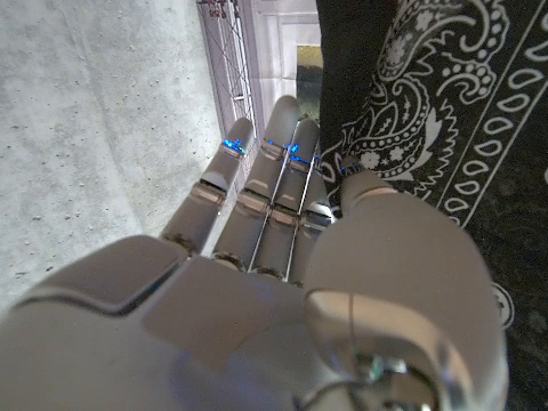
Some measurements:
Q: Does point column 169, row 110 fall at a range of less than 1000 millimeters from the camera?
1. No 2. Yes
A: 2.
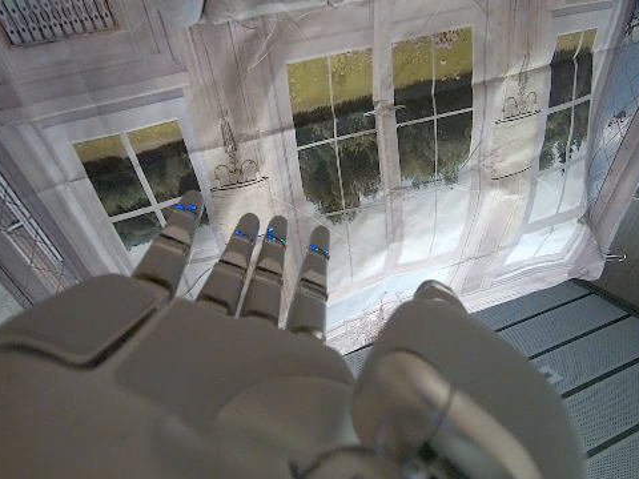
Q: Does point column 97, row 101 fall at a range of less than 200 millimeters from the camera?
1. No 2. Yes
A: 1.
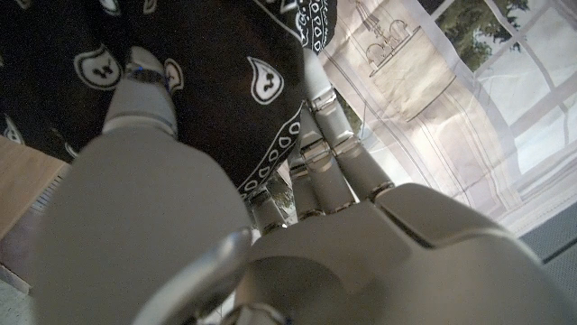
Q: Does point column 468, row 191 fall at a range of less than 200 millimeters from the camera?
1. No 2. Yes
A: 1.
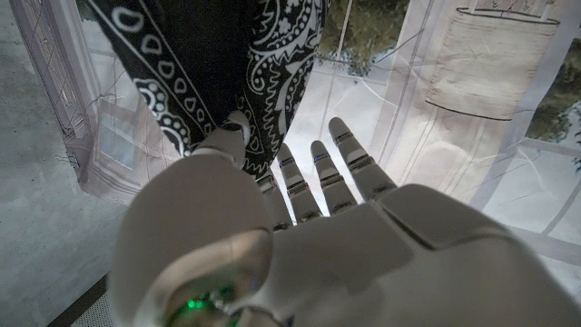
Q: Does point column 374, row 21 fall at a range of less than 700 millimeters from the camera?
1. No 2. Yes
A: 2.
